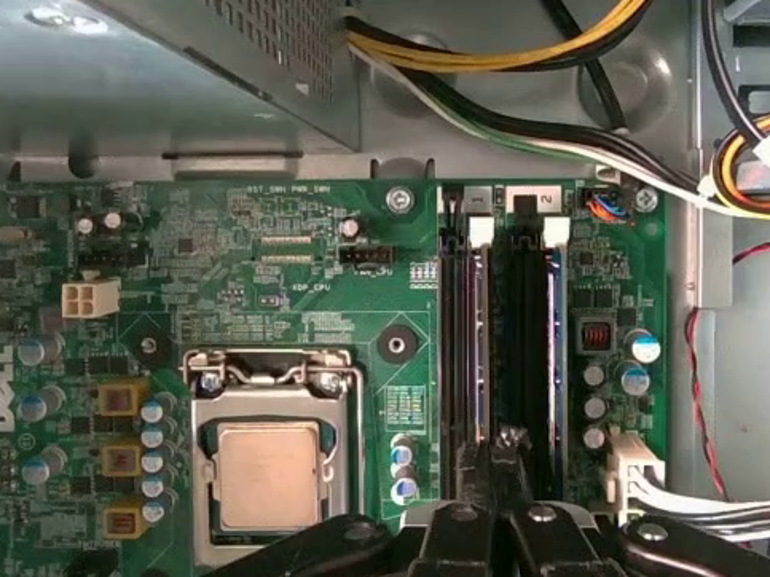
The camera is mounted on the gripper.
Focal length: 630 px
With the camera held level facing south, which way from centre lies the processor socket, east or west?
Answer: East.
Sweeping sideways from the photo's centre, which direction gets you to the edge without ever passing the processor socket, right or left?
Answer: Right.
